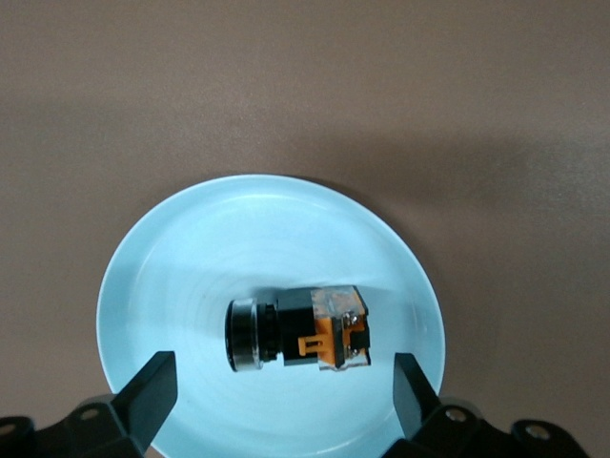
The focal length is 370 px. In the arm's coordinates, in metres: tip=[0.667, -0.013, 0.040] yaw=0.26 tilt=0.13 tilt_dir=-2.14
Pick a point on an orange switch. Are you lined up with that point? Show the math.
Orange switch: pixel (300, 329)
Spot straight below the gripper: (287, 365)
Gap right in the image ~ 0.007 m
Gap up in the image ~ 0.017 m
Image right, in the arm's axes = (cos(yaw), sin(yaw)) = (cos(0.26), sin(0.26)) = (0.966, 0.257)
Image up, in the arm's axes = (-sin(yaw), cos(yaw)) = (-0.257, 0.966)
Move = gap right * image right + gap up * image up = 0.007 * (0.966, 0.257) + 0.017 * (-0.257, 0.966) = (0.002, 0.018) m
New position = tip + move = (0.667, -0.013) + (0.002, 0.018) = (0.669, 0.005) m
Distance to move = sqrt(0.002**2 + 0.018**2) = 0.018 m
Lined up (within 0.02 m)? 0.018 < 0.02, so yes
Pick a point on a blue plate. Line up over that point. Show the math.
Blue plate: pixel (143, 277)
Spot straight below the gripper: (287, 365)
Gap right in the image ~ -0.083 m
Gap up in the image ~ 0.033 m
Image right, in the arm's axes = (cos(yaw), sin(yaw)) = (cos(0.26), sin(0.26)) = (0.966, 0.257)
Image up, in the arm's axes = (-sin(yaw), cos(yaw)) = (-0.257, 0.966)
Move = gap right * image right + gap up * image up = -0.083 * (0.966, 0.257) + 0.033 * (-0.257, 0.966) = (-0.089, 0.011) m
New position = tip + move = (0.667, -0.013) + (-0.089, 0.011) = (0.578, -0.002) m
Distance to move = sqrt((-0.089)**2 + 0.011**2) = 0.090 m
Lined up already (within 0.02 m)? 0.090 >= 0.02, so no
